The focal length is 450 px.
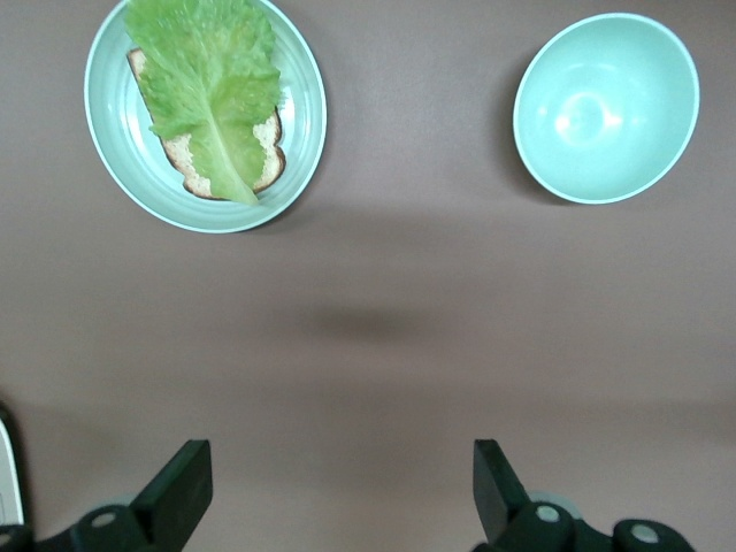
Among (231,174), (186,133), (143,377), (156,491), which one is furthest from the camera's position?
(143,377)

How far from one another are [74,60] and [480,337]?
439mm

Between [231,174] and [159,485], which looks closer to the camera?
[159,485]

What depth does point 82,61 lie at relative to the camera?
14.88 inches

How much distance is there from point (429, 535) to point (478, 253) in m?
0.33

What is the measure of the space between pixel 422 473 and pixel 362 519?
91 millimetres

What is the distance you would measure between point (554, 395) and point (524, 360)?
5.1 centimetres

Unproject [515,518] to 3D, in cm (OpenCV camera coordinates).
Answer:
(3.5, 5.7, 10.7)

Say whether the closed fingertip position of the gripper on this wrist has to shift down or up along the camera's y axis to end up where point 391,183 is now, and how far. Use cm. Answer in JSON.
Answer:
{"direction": "up", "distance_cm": 15.0}

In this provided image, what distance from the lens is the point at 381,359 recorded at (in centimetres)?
44.5

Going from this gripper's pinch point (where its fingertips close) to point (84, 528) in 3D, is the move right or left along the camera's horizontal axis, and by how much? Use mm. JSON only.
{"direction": "left", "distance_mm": 55}

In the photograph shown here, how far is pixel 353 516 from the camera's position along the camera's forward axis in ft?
1.63

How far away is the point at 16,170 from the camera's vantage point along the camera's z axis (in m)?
0.40

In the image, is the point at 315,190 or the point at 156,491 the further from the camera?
the point at 315,190

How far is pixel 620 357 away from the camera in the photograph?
439 millimetres

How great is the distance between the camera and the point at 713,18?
0.36m

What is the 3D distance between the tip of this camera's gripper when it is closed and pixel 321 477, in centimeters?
35.8

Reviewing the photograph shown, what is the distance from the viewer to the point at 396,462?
1.567 feet

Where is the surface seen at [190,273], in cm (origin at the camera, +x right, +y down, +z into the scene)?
(-17.4, -0.8, 42.6)

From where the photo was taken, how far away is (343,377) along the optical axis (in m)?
0.45

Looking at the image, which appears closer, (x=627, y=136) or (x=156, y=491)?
(x=156, y=491)

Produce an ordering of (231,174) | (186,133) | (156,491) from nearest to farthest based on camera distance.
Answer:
(156,491) → (231,174) → (186,133)

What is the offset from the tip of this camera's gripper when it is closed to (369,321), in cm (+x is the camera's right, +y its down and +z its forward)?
(0.9, -2.3, 27.1)

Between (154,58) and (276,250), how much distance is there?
18.2 cm

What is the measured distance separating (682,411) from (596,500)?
0.439 ft

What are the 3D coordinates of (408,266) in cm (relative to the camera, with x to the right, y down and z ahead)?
(3.5, -1.4, 41.9)

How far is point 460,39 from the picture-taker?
366 mm
